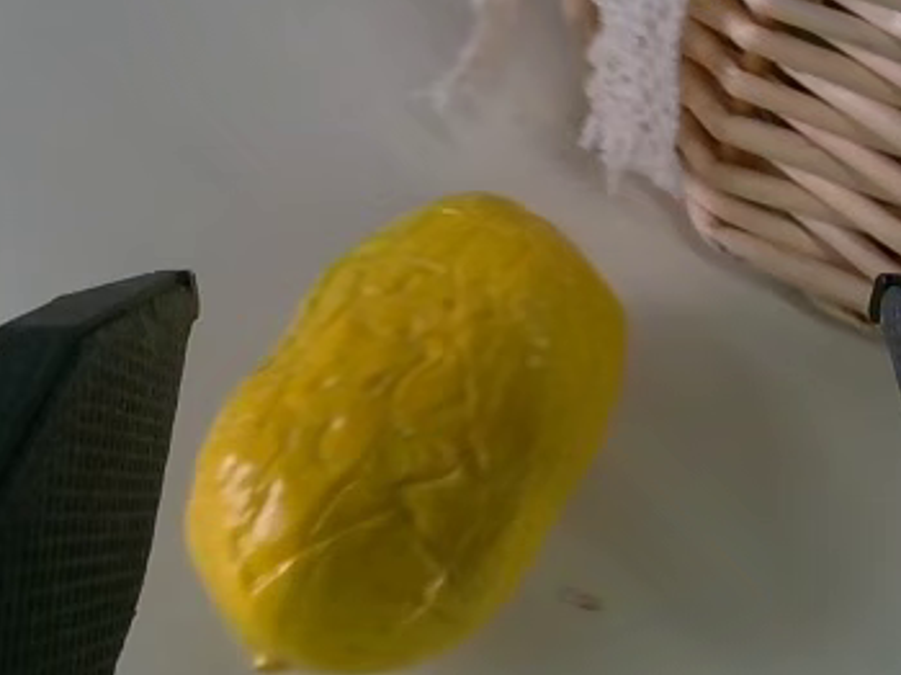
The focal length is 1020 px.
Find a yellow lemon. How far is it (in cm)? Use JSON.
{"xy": [387, 475], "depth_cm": 12.8}
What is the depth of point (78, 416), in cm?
7.3
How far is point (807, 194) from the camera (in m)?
0.17
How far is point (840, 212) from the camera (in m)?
0.17
